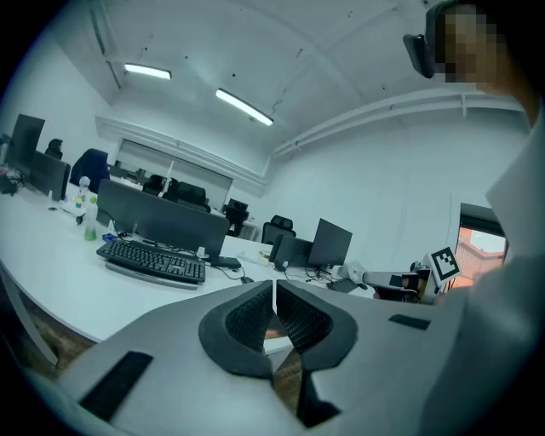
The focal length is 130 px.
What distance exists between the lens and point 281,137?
3182mm

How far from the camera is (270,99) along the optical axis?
2.121 meters

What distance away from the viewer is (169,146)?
2.502 metres

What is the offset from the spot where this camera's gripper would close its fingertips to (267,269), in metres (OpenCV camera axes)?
(-0.050, 0.312, 0.752)

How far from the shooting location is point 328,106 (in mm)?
1889

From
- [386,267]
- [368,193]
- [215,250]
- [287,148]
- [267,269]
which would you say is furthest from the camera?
[287,148]

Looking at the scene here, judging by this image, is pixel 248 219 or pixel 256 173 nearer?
pixel 256 173

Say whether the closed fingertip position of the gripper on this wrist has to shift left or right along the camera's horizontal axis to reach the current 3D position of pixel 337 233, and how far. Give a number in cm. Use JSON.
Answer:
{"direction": "right", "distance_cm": 57.8}

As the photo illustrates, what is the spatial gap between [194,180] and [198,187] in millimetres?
2535

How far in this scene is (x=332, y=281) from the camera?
96.3 cm

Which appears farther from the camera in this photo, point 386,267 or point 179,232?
point 386,267

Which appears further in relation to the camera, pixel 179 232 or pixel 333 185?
pixel 333 185

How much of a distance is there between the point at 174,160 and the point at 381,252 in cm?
471.2

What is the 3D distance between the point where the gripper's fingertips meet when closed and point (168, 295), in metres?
0.462

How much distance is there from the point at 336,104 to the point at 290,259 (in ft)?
8.953

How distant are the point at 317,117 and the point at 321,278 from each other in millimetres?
2966

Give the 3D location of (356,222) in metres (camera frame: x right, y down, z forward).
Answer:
(1.061, 0.067, 1.488)

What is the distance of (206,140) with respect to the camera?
9.342 feet

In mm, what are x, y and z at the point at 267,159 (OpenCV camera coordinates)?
(-169, -1643, 3459)

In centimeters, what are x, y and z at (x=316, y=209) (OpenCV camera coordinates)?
(72.3, -12.9, 211.9)

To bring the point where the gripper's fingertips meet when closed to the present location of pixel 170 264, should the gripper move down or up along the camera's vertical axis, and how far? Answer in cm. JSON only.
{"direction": "down", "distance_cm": 13.5}

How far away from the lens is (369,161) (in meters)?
1.501

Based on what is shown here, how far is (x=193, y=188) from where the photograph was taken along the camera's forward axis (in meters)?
1.225

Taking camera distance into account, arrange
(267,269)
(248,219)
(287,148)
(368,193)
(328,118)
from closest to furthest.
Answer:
1. (267,269)
2. (368,193)
3. (328,118)
4. (287,148)
5. (248,219)

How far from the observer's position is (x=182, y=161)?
2.988m

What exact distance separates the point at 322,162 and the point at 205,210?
7.229 ft

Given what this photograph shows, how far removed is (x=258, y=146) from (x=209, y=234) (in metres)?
3.567
